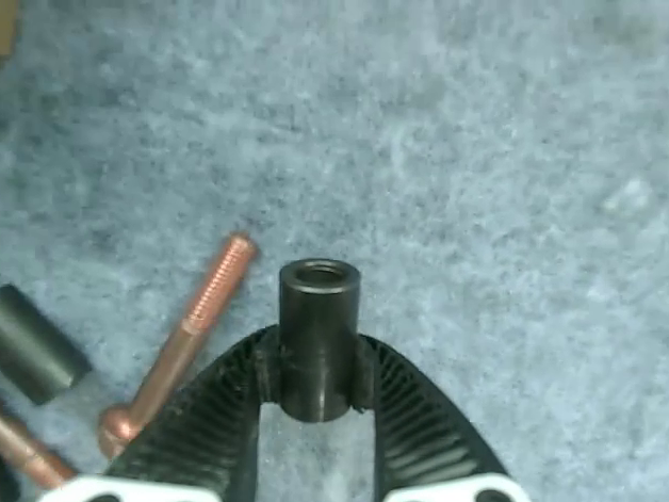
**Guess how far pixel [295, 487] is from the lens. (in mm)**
The depth is 152 millimeters.

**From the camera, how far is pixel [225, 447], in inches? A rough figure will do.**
I'd estimate 3 inches.

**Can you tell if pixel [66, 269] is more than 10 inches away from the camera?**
Nope.

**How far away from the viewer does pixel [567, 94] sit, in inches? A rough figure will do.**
5 inches from the camera.

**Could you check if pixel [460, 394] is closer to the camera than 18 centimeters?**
Yep.

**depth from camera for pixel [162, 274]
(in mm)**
It's roughly 141 millimeters from the lens.

